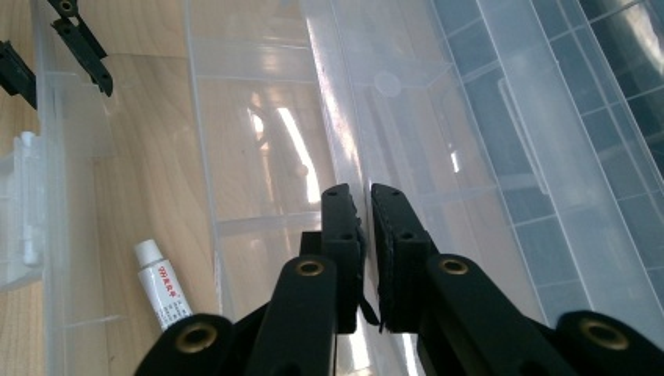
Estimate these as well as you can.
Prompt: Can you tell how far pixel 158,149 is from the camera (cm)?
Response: 27.4 centimetres

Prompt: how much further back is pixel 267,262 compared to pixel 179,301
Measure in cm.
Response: 4.3 centimetres

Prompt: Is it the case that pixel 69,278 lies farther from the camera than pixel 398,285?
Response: yep

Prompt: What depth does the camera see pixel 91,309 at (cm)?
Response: 22.4 centimetres

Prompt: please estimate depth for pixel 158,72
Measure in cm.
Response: 29.5 centimetres

